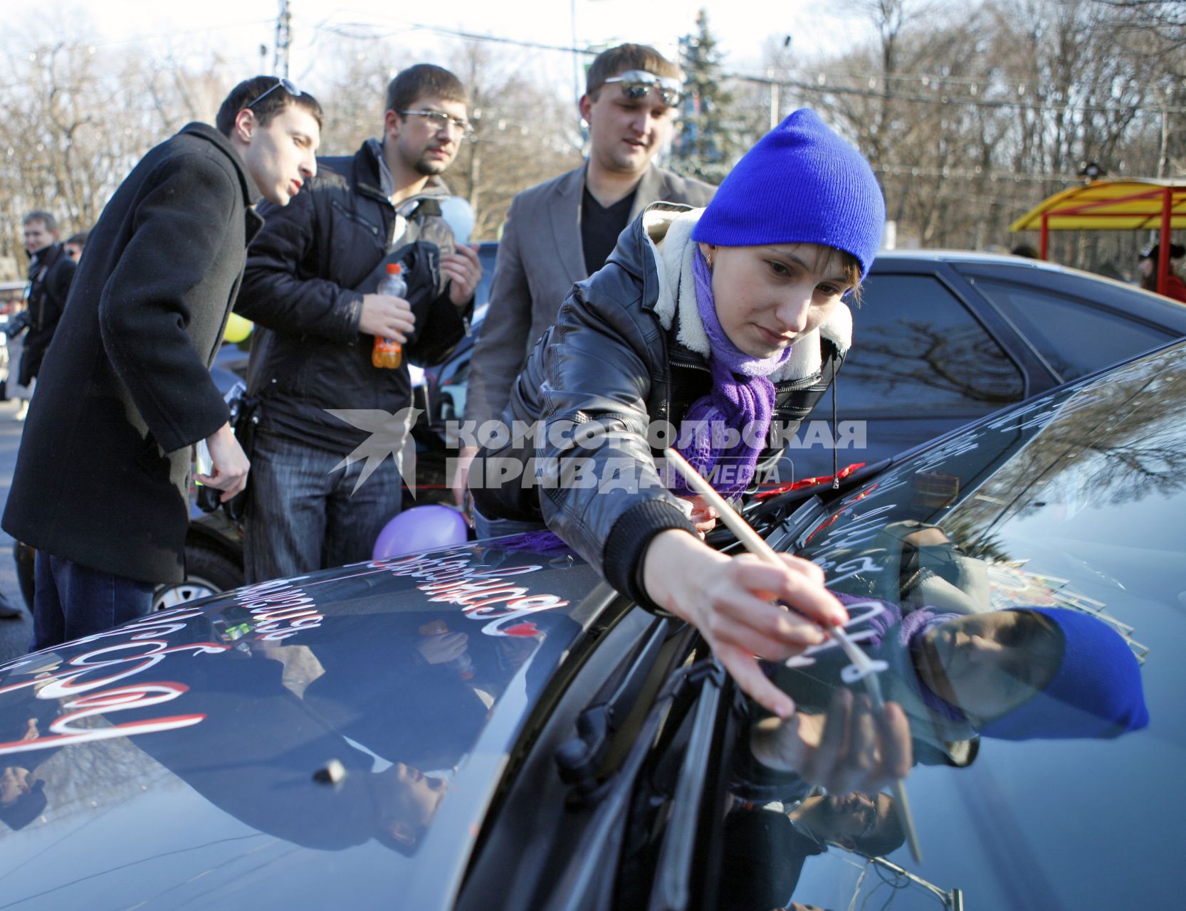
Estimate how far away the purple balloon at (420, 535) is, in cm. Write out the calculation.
Endpoints: (375, 542), (467, 525)
Physical size ≈ 26.6 cm
Apparent size = √((467 - 375)² + (542 - 525)²) = 94 px
Focal length ≈ 920 px
Distance = focal length · physical size / apparent size = 920 · 26.6 / 94 = 260.3 cm
